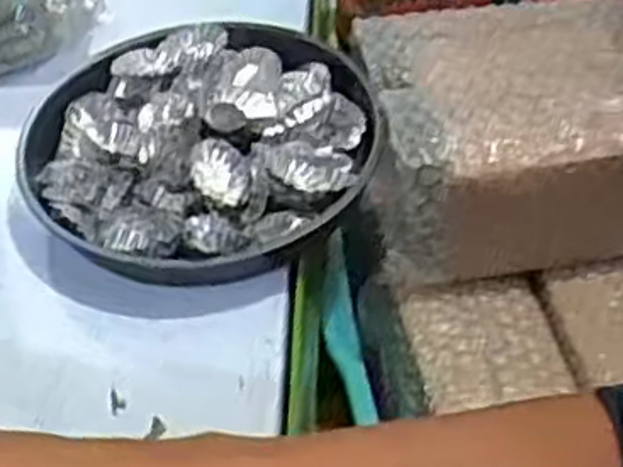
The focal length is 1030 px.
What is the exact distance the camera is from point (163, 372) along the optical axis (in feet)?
1.767

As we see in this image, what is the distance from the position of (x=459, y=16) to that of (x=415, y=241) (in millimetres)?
168

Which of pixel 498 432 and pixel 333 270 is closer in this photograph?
pixel 498 432

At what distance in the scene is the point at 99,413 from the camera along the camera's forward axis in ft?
1.731

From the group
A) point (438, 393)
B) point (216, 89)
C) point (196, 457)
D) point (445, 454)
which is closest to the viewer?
point (196, 457)

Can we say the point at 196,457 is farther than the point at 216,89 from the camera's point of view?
No

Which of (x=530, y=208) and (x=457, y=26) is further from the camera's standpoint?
(x=457, y=26)

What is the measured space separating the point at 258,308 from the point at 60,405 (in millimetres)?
117

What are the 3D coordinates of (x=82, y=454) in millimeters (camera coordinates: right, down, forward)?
(-73, 70, 328)

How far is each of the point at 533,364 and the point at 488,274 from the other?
0.215ft

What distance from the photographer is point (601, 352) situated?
0.577m

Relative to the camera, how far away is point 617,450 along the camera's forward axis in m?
0.443

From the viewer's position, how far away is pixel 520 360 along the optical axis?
0.572 meters

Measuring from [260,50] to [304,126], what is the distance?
0.077 metres

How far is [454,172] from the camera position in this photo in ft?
1.829

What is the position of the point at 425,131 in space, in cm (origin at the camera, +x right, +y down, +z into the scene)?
(6.2, -5.6, 56.6)

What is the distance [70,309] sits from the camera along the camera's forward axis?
1.868ft

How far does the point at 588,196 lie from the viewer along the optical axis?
578 millimetres

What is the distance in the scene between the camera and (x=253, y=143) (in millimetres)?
607

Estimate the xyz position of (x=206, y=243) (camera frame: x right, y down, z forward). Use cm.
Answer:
(-5.6, 0.5, 54.9)

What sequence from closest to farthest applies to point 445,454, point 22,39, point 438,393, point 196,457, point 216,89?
point 196,457 → point 445,454 → point 438,393 → point 216,89 → point 22,39

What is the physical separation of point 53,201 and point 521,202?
0.874 ft

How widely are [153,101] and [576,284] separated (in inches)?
10.86
